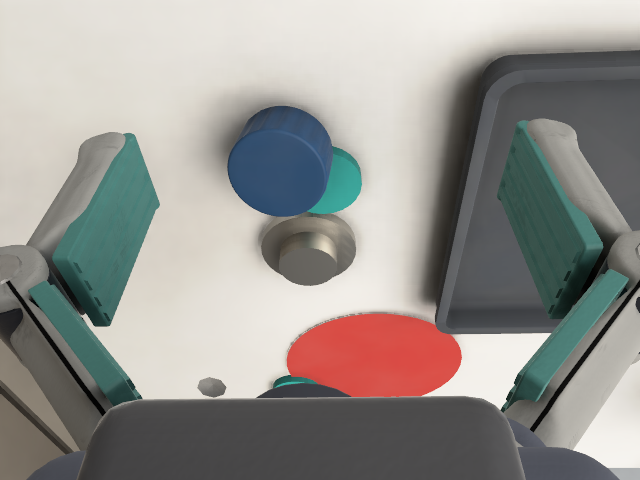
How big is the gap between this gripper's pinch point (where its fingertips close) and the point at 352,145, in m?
0.06

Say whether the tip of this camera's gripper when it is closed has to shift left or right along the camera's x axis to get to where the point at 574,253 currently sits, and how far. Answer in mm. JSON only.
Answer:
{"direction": "right", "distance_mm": 48}

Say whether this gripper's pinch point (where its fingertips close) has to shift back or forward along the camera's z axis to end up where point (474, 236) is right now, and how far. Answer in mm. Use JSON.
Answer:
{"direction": "forward", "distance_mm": 90}

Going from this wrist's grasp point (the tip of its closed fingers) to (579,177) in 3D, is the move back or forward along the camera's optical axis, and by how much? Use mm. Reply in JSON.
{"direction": "back", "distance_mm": 29}

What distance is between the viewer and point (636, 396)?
337mm

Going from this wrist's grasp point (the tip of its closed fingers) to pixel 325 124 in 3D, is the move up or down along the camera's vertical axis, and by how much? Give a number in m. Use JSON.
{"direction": "up", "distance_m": 0.023}

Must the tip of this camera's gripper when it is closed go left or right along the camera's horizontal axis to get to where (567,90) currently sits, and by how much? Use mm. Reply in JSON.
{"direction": "right", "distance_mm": 85}

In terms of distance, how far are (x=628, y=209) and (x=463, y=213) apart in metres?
0.08

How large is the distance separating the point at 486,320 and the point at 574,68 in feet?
0.46

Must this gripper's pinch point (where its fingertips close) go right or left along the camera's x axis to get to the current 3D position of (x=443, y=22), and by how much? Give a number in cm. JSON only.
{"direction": "right", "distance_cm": 3.8}

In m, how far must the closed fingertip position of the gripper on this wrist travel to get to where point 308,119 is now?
0.05

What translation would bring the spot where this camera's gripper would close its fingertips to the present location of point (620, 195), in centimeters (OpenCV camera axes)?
(12.3, 0.2, 7.1)

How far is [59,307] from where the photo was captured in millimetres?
89

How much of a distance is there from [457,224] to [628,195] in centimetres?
7.4

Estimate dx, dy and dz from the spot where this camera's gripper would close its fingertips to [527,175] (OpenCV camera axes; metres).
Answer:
(0.049, 0.005, -0.016)

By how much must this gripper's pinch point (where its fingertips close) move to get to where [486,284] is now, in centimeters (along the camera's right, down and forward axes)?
(8.2, 4.3, 11.4)

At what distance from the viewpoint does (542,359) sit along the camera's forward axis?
7.7 centimetres

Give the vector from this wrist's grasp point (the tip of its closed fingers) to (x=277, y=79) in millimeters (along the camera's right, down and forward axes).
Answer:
(-16, -35, 39)

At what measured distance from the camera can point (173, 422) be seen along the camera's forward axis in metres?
0.04

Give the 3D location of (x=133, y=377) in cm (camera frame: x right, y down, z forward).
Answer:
(-12.3, 9.1, 32.8)
